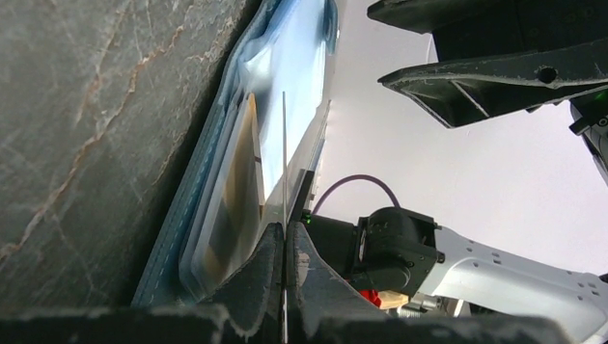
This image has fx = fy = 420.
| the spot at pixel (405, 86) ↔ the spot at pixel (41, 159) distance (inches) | 7.6 |
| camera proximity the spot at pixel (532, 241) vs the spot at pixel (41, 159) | spot at pixel (41, 159) |
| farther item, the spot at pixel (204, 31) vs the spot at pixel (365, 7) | spot at pixel (365, 7) |
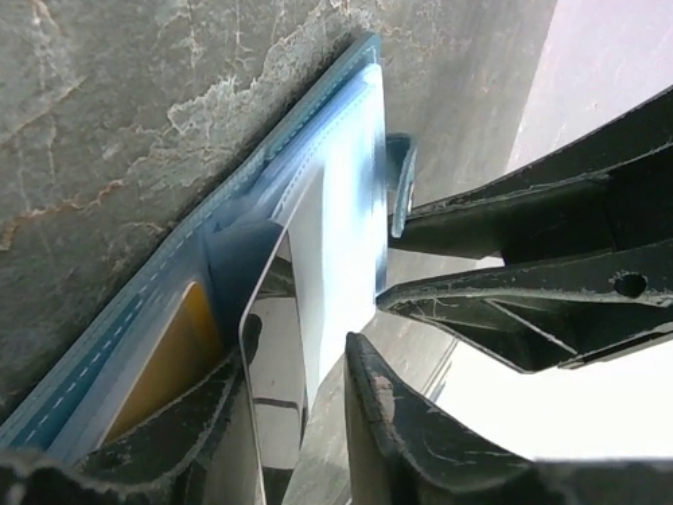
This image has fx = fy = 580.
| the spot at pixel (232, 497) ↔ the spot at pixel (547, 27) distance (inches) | 21.1 |
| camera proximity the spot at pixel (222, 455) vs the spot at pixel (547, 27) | spot at pixel (222, 455) |
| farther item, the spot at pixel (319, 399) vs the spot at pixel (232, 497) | spot at pixel (319, 399) |
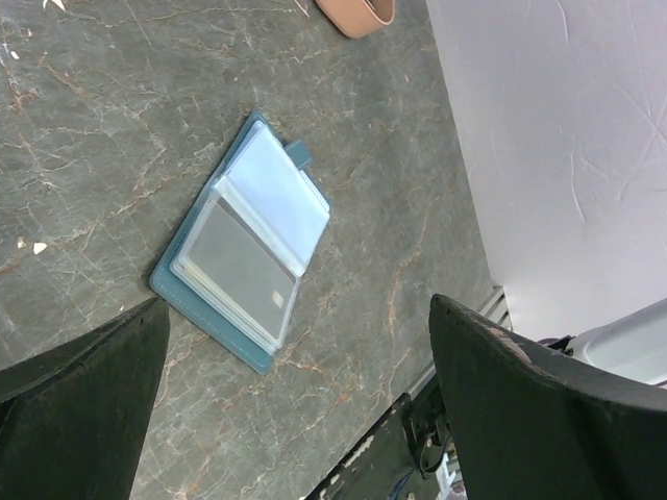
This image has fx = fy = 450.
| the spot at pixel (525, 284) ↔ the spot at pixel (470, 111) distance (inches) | 11.3 |
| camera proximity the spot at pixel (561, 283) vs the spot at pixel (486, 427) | spot at pixel (486, 427) |
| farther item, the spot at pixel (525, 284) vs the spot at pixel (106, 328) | spot at pixel (525, 284) |
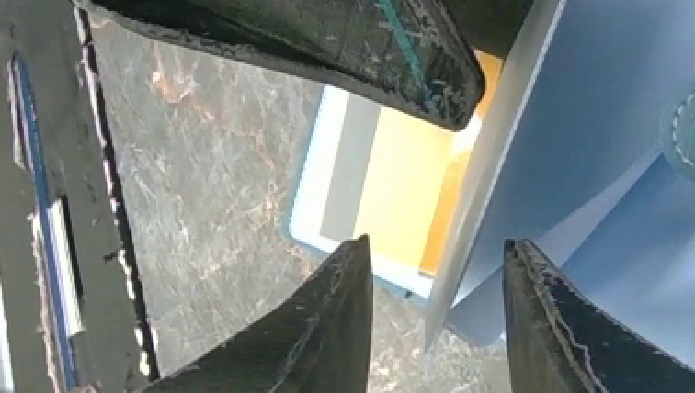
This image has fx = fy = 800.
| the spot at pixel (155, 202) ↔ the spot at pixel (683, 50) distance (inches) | 9.3 |
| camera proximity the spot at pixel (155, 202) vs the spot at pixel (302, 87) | spot at pixel (302, 87) |
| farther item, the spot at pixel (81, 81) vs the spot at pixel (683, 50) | spot at pixel (81, 81) |
